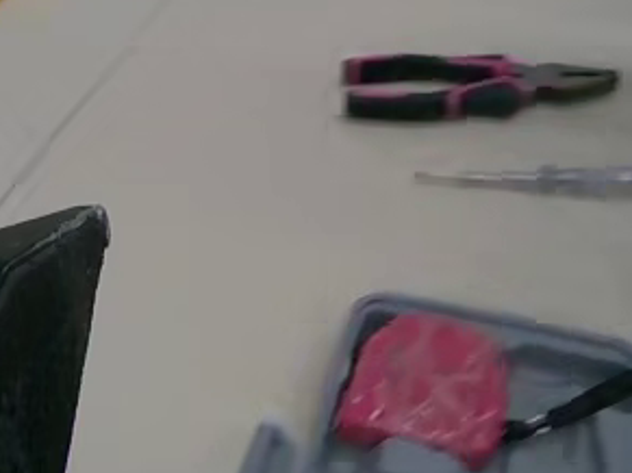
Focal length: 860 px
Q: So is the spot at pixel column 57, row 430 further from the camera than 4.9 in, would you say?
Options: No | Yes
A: No
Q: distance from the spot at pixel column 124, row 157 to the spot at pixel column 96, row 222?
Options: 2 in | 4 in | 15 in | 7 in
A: 15 in
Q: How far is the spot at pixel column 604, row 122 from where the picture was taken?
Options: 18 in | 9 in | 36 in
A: 18 in
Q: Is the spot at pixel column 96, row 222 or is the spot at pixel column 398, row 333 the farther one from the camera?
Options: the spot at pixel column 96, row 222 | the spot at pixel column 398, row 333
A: the spot at pixel column 398, row 333
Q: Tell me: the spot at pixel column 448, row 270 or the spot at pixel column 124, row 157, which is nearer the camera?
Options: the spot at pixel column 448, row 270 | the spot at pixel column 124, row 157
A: the spot at pixel column 448, row 270
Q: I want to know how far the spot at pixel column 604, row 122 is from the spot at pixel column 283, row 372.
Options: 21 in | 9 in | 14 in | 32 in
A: 9 in
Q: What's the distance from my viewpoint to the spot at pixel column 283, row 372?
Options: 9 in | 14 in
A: 14 in
